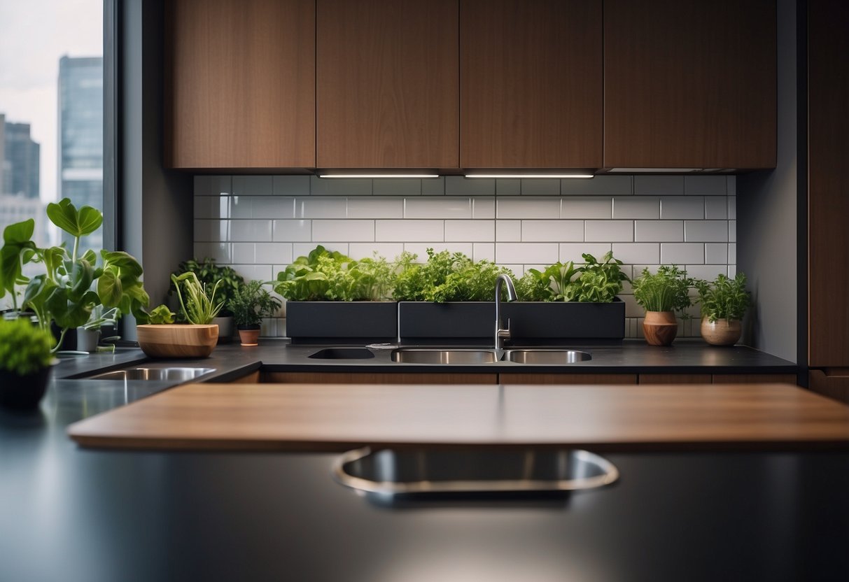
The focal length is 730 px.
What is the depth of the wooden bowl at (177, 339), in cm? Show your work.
Opposite edges: (137, 339), (218, 339)
Actual span ~ 27.9 cm
Span in the image = 218 - 137 = 81 px
Distance = focal length * actual span / span in the image = 730 * 27.9 / 81 = 251.4 cm
